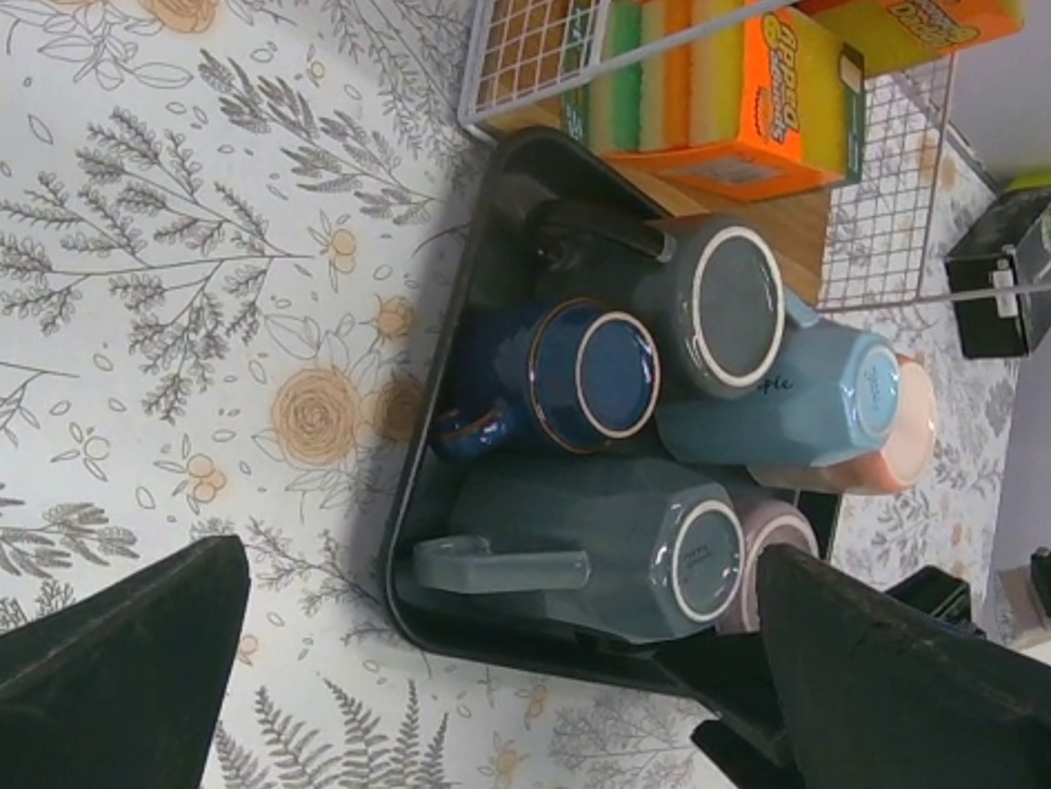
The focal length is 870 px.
Input: how long the dark blue mug at (552,376) in real life
In mm, please.
Output: 89 millimetres.
Input: Tell me if the dark blue mug at (552,376) would slide into a 30 millimetres opening without touching the sides. Return a boolean.
Output: False
Input: Compare the depth of the dark blue mug at (552,376) and the light blue mug at (823,410); which is closer to the camera?
Output: The dark blue mug.
